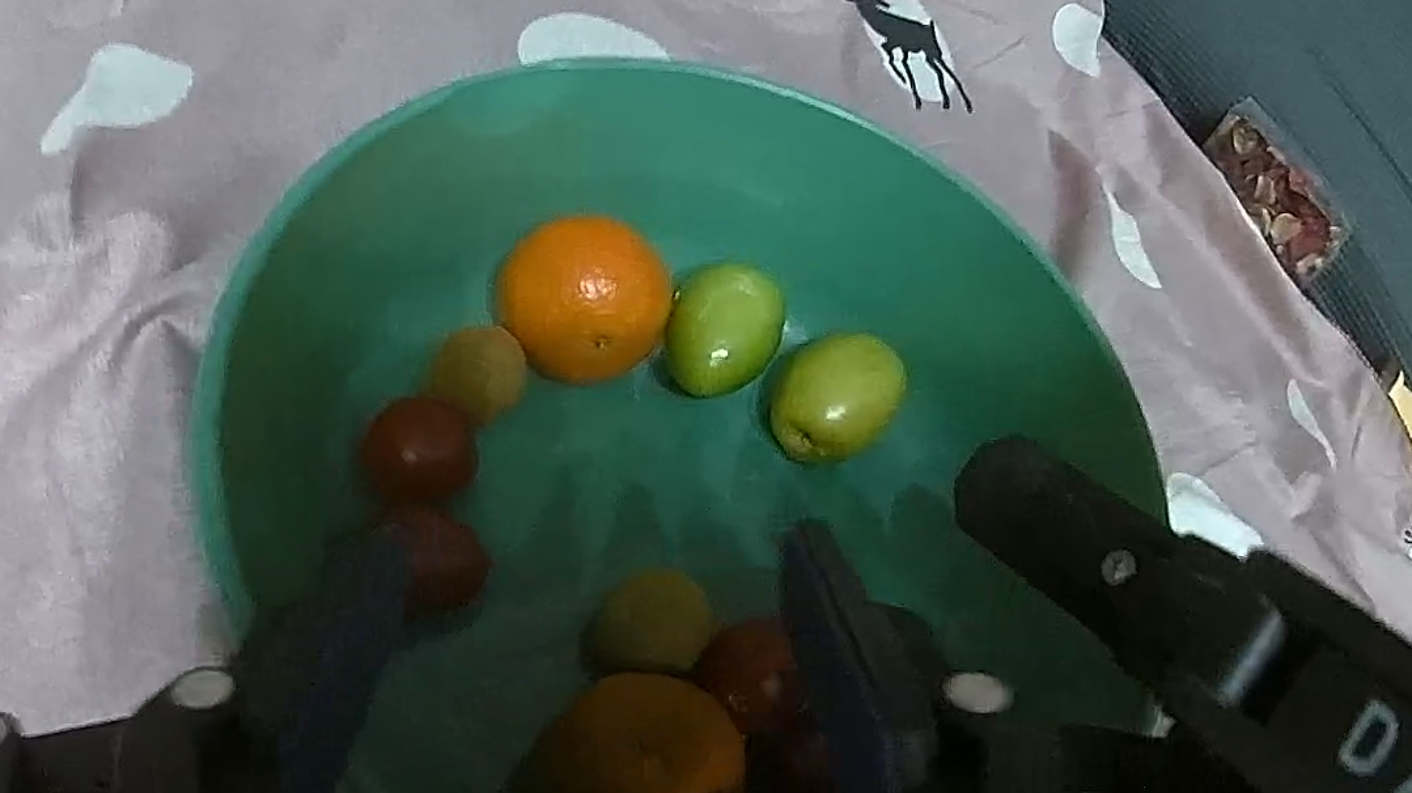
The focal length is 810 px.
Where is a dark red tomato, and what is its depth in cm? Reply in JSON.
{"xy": [419, 442], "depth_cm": 18.6}
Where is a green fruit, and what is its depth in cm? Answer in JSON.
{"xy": [725, 330], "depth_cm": 22.1}
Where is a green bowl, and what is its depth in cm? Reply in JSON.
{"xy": [384, 253], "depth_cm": 18.6}
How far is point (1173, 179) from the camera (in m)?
0.44
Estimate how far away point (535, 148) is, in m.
0.21
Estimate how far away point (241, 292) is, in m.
0.13
